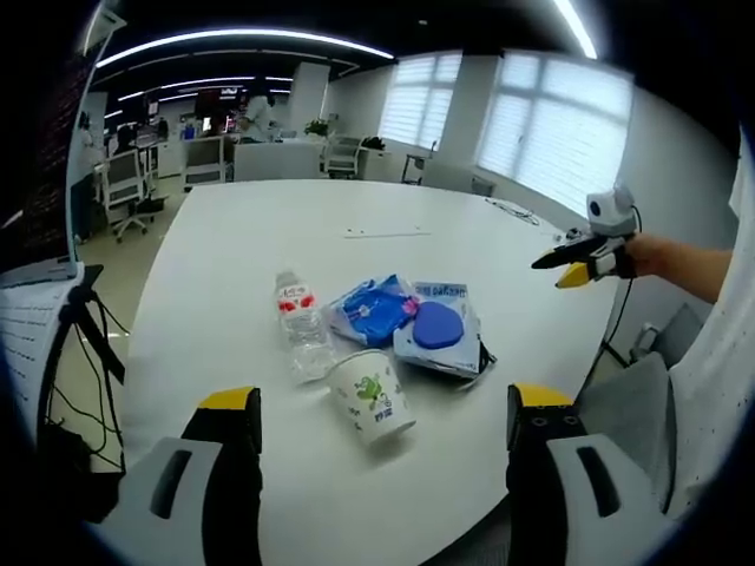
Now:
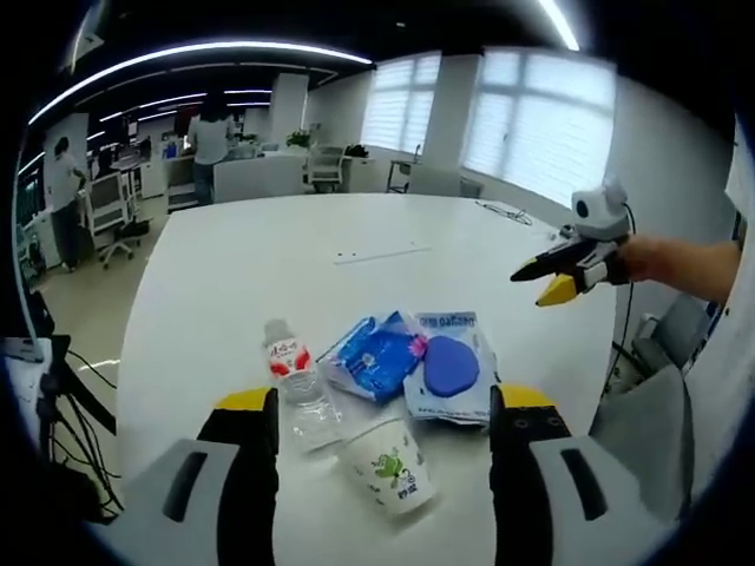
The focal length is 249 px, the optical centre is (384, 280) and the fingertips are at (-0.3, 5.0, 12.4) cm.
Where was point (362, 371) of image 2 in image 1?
[358, 319]
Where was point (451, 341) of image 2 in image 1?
[441, 307]
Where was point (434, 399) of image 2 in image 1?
[420, 349]
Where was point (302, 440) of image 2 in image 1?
[300, 372]
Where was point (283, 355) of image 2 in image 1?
[291, 296]
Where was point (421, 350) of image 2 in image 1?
[413, 310]
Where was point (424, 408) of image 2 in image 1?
[409, 354]
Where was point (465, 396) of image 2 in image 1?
[448, 351]
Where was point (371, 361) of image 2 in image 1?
[366, 312]
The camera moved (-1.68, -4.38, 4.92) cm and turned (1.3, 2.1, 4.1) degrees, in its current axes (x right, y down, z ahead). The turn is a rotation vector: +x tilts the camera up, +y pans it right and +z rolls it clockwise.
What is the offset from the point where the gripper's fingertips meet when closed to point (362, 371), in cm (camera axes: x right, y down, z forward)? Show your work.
In image 1: (358, 319)
Lens distortion: too large to triangulate
Estimated depth ≈ 27.6 cm
Right of the camera ≈ -2.5 cm
Down from the camera ≈ 10.6 cm
From the fingertips = (right, down, depth) − fingertips = (-2.5, 10.6, 27.6) − (-0.3, 5.0, 12.4) = (-2.2, 5.6, 15.2) cm
Between the fingers? no
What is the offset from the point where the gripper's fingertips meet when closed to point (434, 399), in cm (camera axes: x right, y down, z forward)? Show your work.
In image 1: (420, 349)
Lens distortion: too large to triangulate
Estimated depth ≈ 25.8 cm
Right of the camera ≈ 5.8 cm
Down from the camera ≈ 13.6 cm
From the fingertips = (right, down, depth) − fingertips = (5.8, 13.6, 25.8) − (-0.3, 5.0, 12.4) = (6.1, 8.6, 13.4) cm
Between the fingers? no
